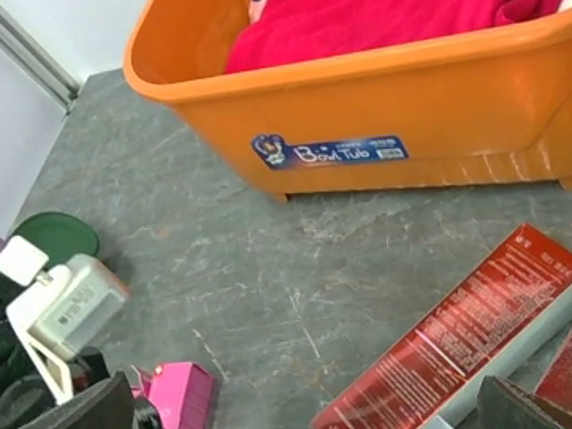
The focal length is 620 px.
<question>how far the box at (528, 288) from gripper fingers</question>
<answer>10.7 inches</answer>
